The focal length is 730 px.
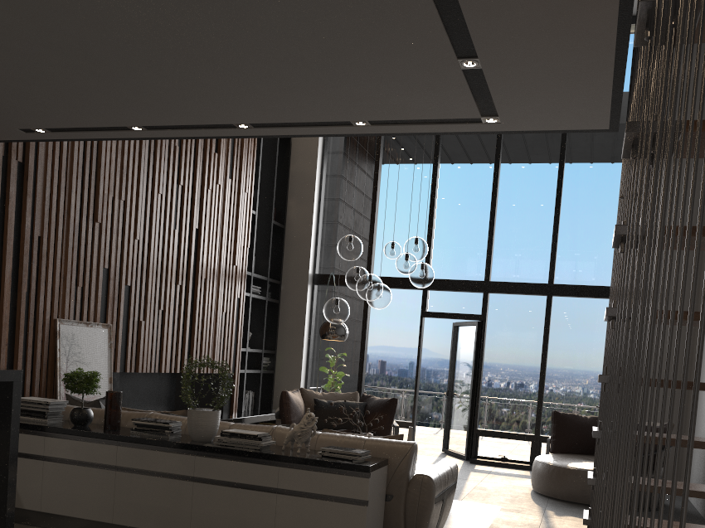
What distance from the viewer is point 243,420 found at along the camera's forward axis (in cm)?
903

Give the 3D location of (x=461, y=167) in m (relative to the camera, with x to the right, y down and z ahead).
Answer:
(1.53, -1.32, 10.55)

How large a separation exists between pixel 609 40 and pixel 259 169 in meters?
7.42

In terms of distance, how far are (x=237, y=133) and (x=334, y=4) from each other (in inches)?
73.3

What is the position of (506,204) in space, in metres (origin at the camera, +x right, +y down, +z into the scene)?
(2.12, -0.80, 10.28)

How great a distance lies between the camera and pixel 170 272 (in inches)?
305

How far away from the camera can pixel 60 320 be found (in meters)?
6.13

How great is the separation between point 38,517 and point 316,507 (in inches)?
80.5

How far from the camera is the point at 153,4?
3.10 m

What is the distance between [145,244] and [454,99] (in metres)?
4.39

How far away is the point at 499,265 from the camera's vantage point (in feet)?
33.4

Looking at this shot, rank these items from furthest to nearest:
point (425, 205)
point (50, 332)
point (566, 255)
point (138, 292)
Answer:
point (425, 205) → point (566, 255) → point (138, 292) → point (50, 332)

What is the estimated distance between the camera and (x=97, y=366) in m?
6.52

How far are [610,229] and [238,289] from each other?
16.2 ft

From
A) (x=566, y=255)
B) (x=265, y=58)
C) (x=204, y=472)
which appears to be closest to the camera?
(x=265, y=58)

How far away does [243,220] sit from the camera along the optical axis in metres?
9.33

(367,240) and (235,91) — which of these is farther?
(367,240)

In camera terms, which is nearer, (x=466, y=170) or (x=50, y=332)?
(x=50, y=332)

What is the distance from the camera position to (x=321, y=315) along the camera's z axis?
1089cm

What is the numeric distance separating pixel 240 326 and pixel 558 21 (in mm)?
6906

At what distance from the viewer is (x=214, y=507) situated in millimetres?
4347

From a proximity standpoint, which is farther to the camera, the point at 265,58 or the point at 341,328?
the point at 341,328

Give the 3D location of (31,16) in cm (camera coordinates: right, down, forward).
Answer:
(-135, -102, 331)
